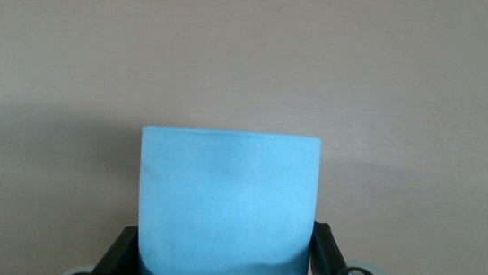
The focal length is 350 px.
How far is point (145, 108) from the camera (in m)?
0.258
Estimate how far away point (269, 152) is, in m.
0.118
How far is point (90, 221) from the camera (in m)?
0.247
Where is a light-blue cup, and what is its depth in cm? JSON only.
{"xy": [228, 197], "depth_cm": 11.7}
